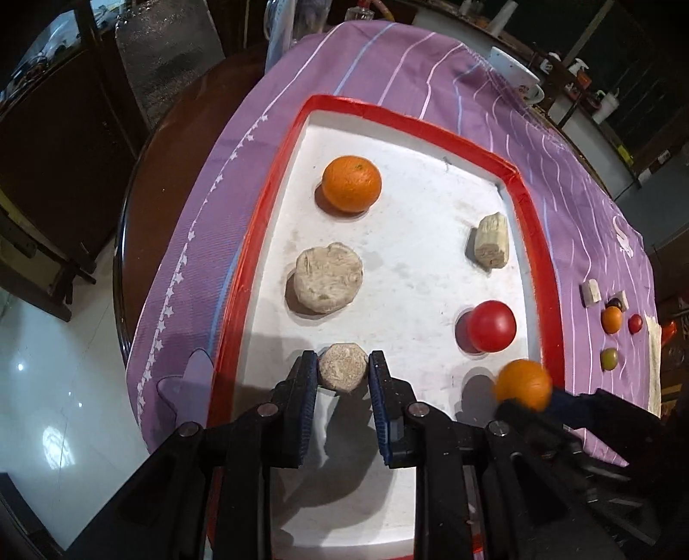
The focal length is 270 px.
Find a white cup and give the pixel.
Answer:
[519, 76]

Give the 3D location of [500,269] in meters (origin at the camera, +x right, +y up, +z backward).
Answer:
(0.123, 0.016, -0.181)

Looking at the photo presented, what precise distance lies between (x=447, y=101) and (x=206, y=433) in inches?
13.53

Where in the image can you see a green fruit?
(609, 359)

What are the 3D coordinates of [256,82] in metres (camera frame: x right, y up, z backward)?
(-0.114, 0.271, -0.253)

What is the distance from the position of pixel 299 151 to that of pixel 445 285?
14.1 centimetres

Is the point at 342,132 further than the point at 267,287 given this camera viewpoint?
Yes

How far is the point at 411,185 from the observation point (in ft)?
0.61

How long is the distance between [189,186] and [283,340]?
0.16m

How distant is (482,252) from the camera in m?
0.17

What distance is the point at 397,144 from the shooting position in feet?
0.66

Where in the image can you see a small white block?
(591, 292)

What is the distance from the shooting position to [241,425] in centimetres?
6.9

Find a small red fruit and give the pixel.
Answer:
(634, 323)

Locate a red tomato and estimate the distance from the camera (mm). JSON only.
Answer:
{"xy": [492, 325], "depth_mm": 132}

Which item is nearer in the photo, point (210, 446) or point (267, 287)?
point (210, 446)

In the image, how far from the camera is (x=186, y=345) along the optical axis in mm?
134

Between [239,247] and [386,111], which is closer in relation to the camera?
[239,247]

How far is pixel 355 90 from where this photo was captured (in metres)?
0.20

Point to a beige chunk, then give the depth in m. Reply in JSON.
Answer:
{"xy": [488, 247], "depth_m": 0.158}

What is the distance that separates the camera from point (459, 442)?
63 millimetres

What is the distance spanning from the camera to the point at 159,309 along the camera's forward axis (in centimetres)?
13.8

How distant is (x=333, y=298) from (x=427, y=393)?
7.8 centimetres
